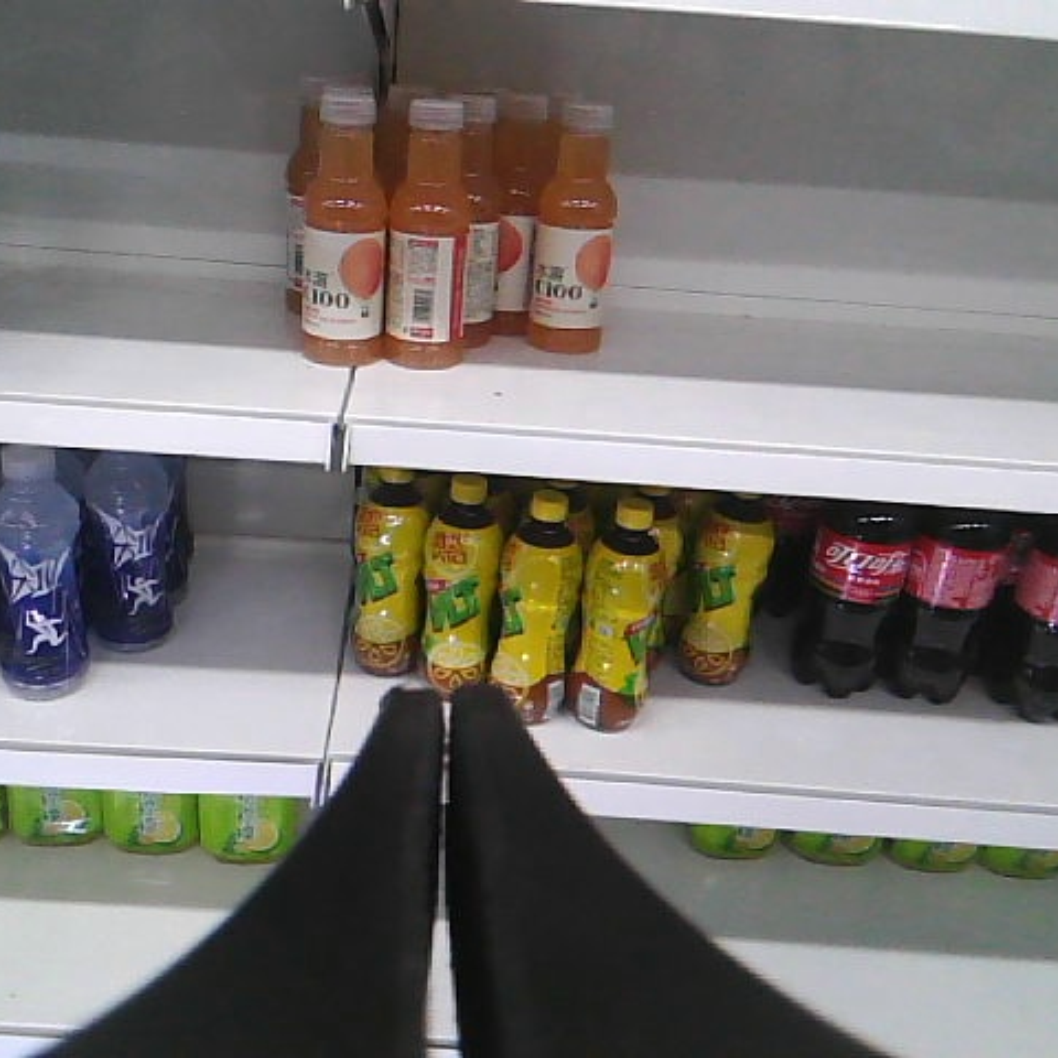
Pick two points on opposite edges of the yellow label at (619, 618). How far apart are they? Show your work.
Physical size ≈ 5.5 cm
Opposite edges: (584, 613), (651, 623)
Size in pixels = √((651 − 584)² + (623 − 613)²) = 68 px
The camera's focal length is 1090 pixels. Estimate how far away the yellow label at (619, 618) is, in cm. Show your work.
Depth = focal length × physical size ÷ size in pixels = 1090 × 5.5 ÷ 68 = 88.2 cm
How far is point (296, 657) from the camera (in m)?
1.015
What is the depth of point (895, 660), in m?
1.005
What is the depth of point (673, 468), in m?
0.763
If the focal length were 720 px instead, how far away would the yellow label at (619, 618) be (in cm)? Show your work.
Depth = focal length × physical size ÷ size in pixels = 720 × 5.5 ÷ 68 = 58.2 cm
